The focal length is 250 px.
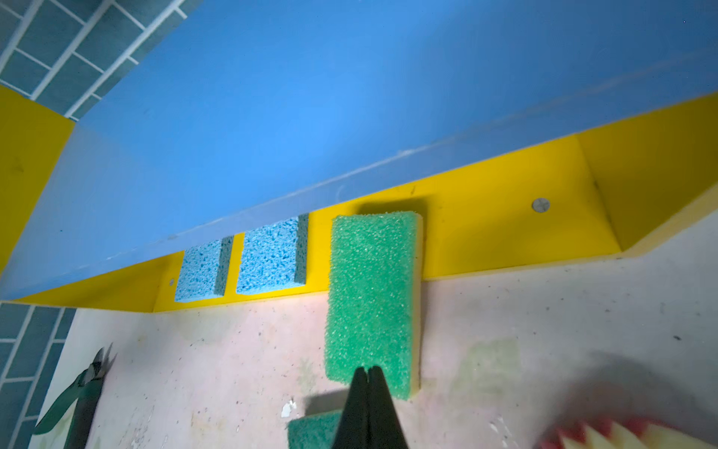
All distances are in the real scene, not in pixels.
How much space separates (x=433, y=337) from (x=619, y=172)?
0.459 ft

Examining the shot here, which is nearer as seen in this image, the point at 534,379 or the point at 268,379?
the point at 534,379

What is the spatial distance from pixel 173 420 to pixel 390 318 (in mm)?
294

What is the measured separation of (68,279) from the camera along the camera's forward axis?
0.174 metres

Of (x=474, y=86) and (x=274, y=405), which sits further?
(x=274, y=405)

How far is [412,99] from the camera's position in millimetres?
70

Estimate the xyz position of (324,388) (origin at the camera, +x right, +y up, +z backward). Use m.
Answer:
(-0.033, -0.119, -0.209)

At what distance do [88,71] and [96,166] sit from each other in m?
0.353

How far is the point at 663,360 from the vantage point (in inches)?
5.08

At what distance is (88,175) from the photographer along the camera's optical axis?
207mm

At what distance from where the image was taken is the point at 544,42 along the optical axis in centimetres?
5.8

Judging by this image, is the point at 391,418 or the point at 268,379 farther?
the point at 268,379

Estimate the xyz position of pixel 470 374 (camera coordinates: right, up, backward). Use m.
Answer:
(0.069, -0.086, -0.166)

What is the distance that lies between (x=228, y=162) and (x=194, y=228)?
0.098 feet

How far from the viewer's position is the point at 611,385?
0.443ft

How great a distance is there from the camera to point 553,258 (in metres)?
0.155

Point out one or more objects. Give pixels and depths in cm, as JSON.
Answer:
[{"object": "shelf", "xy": [505, 233], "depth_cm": 17.1}]

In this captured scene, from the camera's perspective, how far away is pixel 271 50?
12.1 centimetres
